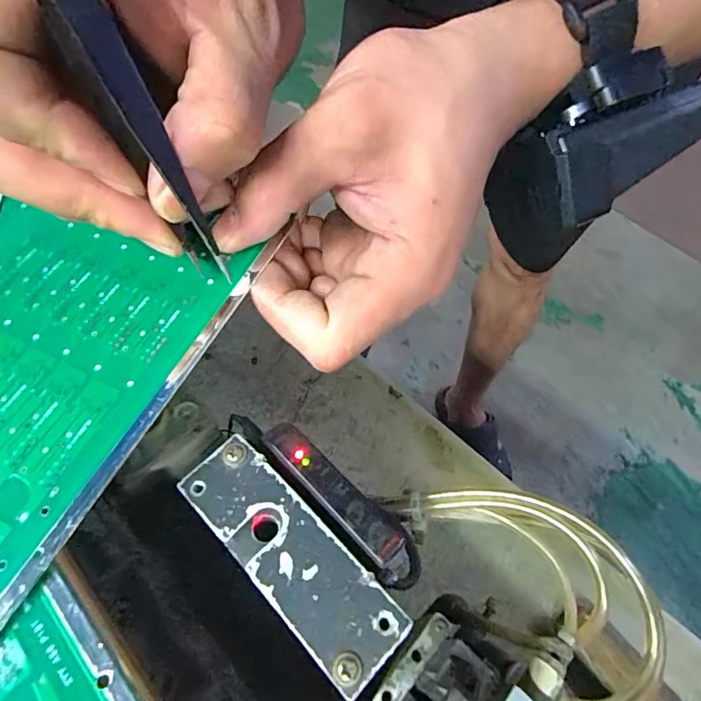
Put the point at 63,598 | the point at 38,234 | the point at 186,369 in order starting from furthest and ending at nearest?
1. the point at 38,234
2. the point at 186,369
3. the point at 63,598

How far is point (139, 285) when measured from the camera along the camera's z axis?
6.22 inches

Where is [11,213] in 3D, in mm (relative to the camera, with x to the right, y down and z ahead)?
(-132, -53, 175)

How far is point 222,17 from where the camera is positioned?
0.406ft

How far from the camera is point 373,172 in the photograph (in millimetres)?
147

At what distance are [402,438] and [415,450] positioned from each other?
0.012m

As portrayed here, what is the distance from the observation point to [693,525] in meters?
0.964

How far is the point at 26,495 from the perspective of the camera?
0.122 m

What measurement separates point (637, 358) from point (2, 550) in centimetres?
137.7

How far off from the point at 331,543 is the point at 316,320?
6.9cm

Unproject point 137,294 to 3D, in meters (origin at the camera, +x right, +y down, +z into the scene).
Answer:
(-0.073, -0.019, 0.156)

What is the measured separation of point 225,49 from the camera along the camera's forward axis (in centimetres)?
12.2

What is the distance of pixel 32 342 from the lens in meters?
0.146

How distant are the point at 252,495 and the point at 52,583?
0.055 m

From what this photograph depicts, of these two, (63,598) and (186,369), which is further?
(186,369)

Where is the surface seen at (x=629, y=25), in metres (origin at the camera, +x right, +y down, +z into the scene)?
(0.101, -0.118, 0.169)

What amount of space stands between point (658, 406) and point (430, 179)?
121.7 centimetres

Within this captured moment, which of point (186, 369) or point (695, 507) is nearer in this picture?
point (186, 369)

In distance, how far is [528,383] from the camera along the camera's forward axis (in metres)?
1.177

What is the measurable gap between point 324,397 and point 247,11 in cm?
25.3

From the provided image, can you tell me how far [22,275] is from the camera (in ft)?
0.525

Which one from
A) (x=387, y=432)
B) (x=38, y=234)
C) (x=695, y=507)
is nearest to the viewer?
(x=38, y=234)

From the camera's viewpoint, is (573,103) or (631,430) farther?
(631,430)
